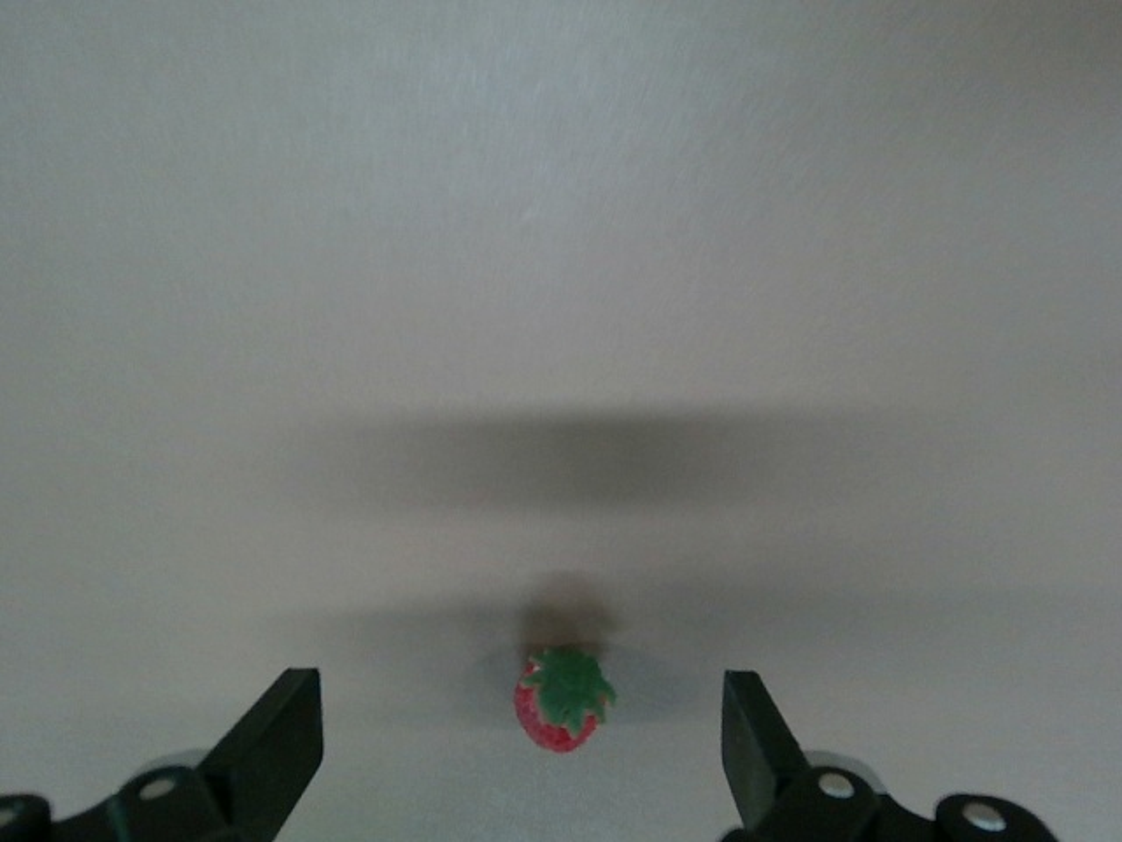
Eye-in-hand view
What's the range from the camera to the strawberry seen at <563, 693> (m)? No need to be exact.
0.21
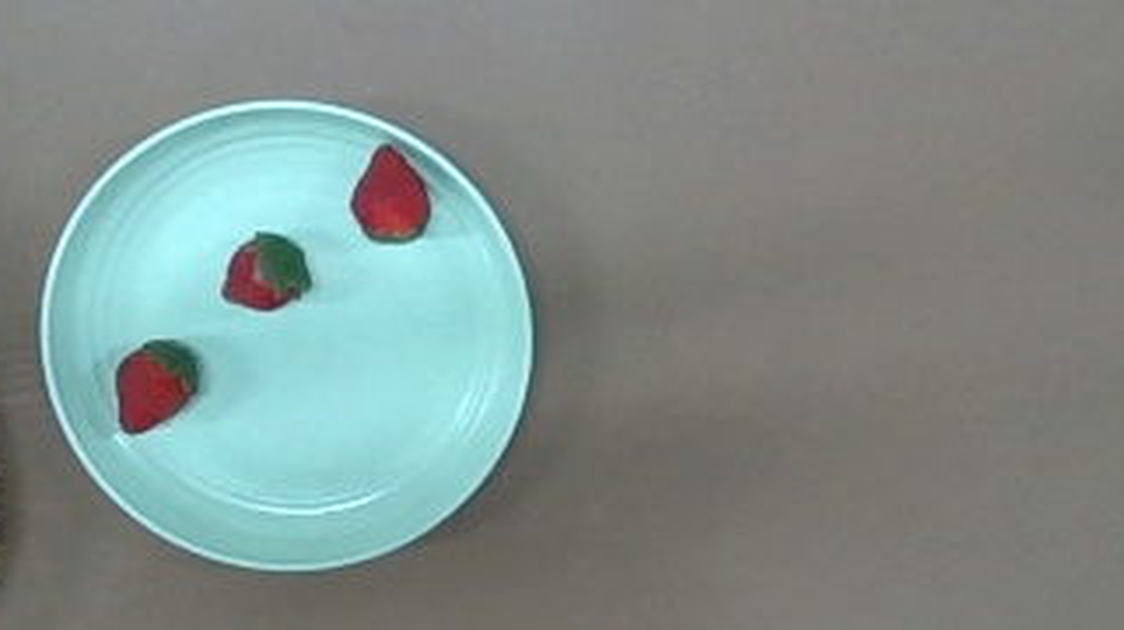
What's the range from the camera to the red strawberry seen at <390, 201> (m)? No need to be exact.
0.54
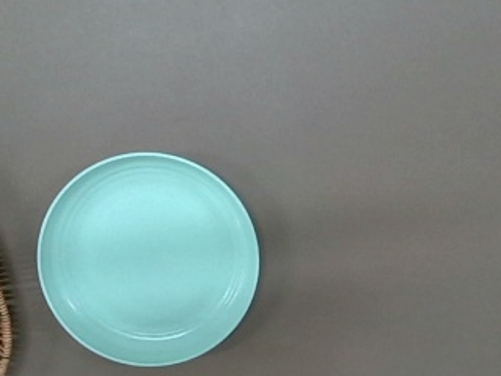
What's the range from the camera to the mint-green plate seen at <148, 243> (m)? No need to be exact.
0.56
